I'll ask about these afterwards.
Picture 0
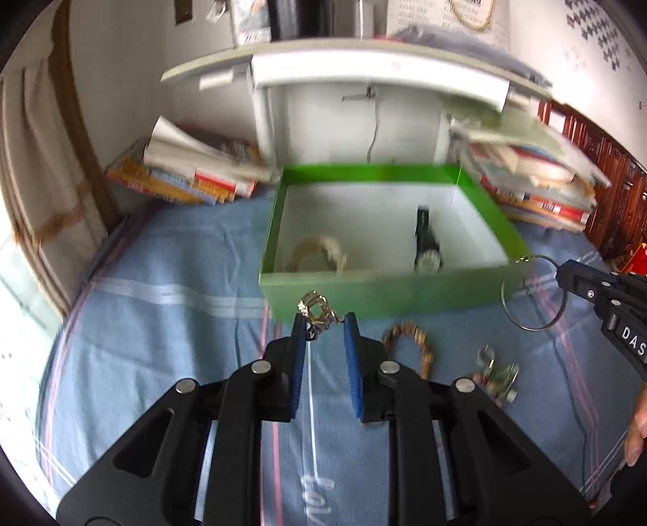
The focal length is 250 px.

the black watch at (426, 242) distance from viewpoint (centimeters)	27.1
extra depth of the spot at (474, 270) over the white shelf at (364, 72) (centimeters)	2.5
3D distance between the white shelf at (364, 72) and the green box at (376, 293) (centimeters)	18.8
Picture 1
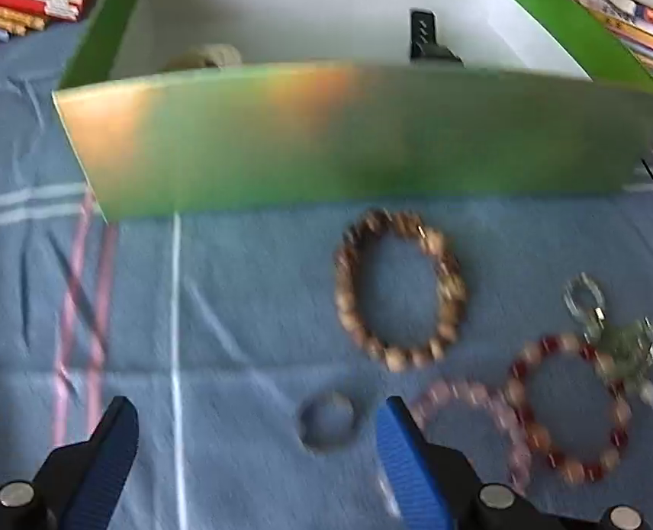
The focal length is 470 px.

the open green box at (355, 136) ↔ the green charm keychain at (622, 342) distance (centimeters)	14.6
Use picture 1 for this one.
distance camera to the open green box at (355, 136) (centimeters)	17.6
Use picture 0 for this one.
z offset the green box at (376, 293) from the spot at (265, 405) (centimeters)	14.2
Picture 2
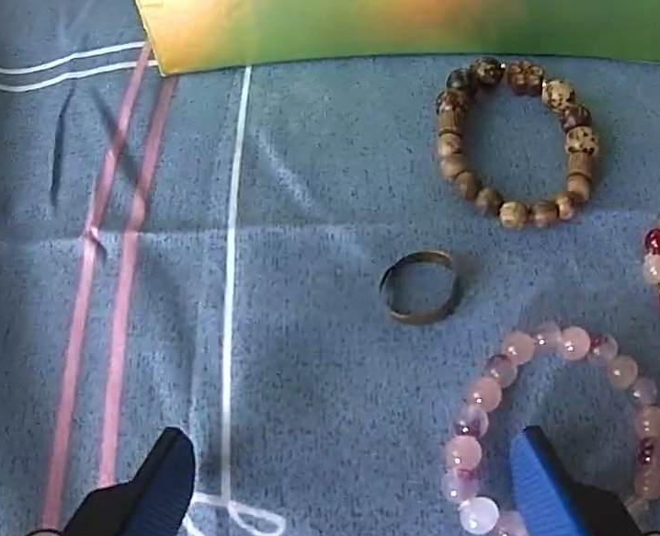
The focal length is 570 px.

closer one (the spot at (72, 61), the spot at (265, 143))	spot at (265, 143)
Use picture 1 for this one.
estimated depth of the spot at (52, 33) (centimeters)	29.5
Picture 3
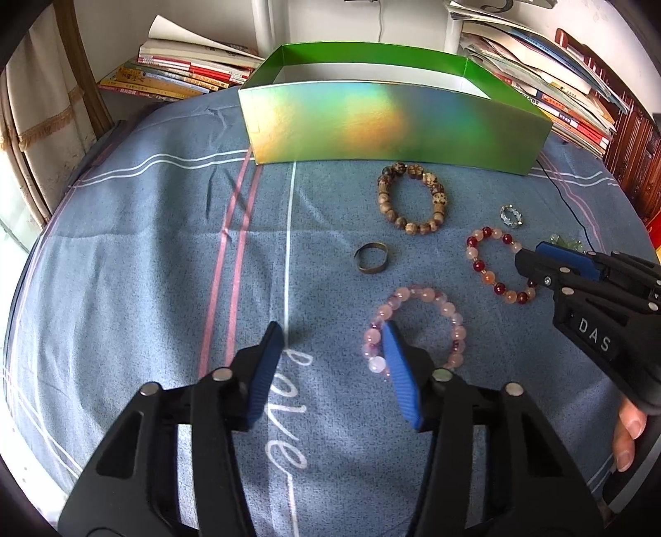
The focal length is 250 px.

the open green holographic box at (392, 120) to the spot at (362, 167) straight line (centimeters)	4.7
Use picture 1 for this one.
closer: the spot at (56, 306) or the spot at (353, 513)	spot at (353, 513)
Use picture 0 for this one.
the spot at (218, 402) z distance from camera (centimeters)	6.3
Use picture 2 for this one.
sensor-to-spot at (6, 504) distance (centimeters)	11.9
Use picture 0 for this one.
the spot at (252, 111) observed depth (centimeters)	42.1
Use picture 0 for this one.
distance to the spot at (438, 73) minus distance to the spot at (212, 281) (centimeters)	-12.6
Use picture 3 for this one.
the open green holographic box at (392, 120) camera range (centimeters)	16.5
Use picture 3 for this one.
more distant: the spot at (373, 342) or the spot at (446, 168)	spot at (446, 168)
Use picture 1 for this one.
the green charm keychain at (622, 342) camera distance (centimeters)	17.8
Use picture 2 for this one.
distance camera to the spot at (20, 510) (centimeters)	11.8
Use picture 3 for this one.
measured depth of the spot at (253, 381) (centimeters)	7.4
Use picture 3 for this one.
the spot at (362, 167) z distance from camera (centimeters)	19.6
